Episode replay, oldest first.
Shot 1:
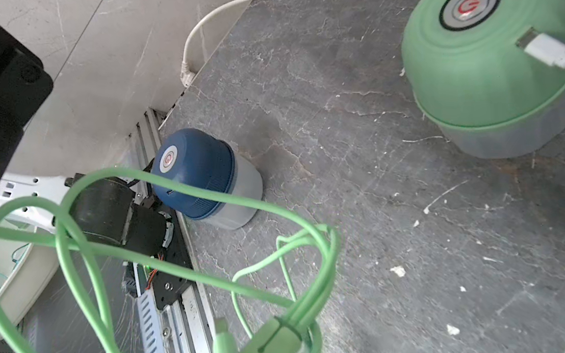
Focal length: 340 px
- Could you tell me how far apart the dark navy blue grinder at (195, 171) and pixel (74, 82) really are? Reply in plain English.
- The segment joining the dark navy blue grinder at (195, 171) and pixel (74, 82) has a length of 17.4 inches.
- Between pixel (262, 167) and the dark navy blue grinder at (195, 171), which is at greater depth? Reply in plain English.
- Of pixel (262, 167) and the dark navy blue grinder at (195, 171), the one farther from the camera is pixel (262, 167).
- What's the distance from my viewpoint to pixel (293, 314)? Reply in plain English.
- Relative to the camera, pixel (293, 314) sits at a depth of 4.3 inches.
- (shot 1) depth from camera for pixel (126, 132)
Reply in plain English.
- The camera sees pixel (126, 132) at a depth of 28.3 inches.
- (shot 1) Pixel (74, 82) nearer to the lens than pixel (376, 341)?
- no
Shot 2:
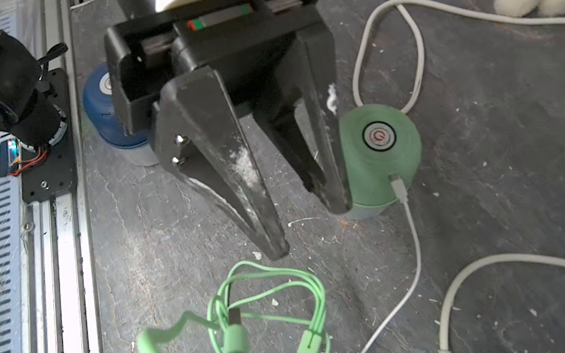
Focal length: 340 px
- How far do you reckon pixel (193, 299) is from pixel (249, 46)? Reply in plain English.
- Pixel (193, 299) and pixel (249, 46) sit about 11.9 inches from each other.
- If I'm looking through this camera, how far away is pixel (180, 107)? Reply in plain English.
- Seen from the camera, pixel (180, 107) lies at a depth of 5.1 inches.
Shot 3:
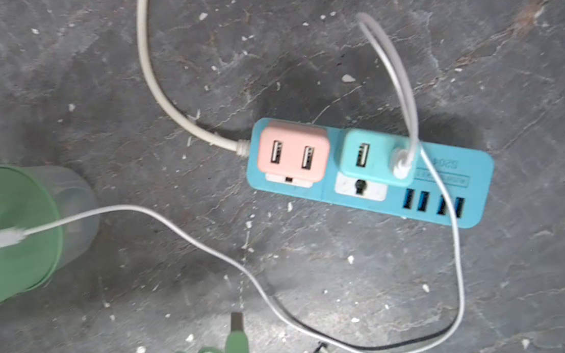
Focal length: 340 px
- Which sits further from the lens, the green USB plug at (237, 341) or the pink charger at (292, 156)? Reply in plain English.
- Of the pink charger at (292, 156) and the green USB plug at (237, 341), the more distant from the viewpoint is the pink charger.
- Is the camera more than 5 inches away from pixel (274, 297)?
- yes
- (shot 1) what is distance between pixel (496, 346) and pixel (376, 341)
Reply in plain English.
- In the real scene, pixel (496, 346) and pixel (376, 341) are separated by 3.1 inches, point to point.
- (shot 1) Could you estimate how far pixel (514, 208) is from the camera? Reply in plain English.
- The z-distance from the camera to pixel (514, 208) is 10.2 inches.
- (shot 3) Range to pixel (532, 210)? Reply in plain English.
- Pixel (532, 210) has a depth from the camera of 10.7 inches.
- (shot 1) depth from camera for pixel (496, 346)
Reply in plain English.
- The camera sees pixel (496, 346) at a depth of 9.3 inches.
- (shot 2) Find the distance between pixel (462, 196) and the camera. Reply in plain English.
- Pixel (462, 196) is at a depth of 16.4 inches.
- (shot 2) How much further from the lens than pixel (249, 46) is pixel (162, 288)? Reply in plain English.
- How much farther pixel (162, 288) is than pixel (249, 46) from the camera: 9.1 inches.
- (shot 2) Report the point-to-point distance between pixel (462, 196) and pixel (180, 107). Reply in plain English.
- Pixel (462, 196) and pixel (180, 107) sit about 14.9 inches from each other.
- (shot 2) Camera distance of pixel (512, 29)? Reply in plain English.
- Relative to the camera, pixel (512, 29) sits at a depth of 19.7 inches.
